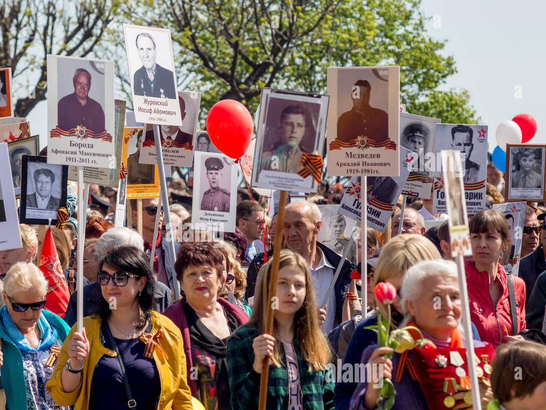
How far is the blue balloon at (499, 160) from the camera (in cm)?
1154.7
